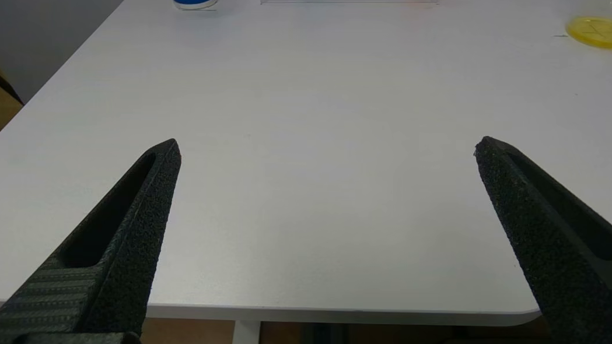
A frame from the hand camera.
Q1. What's the depth of the spot at x=245, y=143 in this frame (cm)? Digits only.
A1. 31.3

Q2. Which has the larger depth value, the spot at x=573, y=79 or the spot at x=371, y=316?
A2. spot at x=573, y=79

Q3. Which has more distance from the camera: the spot at x=189, y=200 or the spot at x=65, y=124?
A3. spot at x=65, y=124

Q4. camera to the spot at x=583, y=141 distance pls
I need it in cm. Digits only.
A4. 30.5

Q5. What's the distance to the spot at x=168, y=311 from the camera position (cm)? Digits only.
A5. 22.4

Q6. Can you measure the spot at x=583, y=141 to the spot at x=245, y=143 (cm)? Digits only.
A6. 27.7

Q7. Measure how far the spot at x=168, y=311 and the spot at x=573, y=79 are from each other. I need it in cm. Digits only.
A7. 41.3

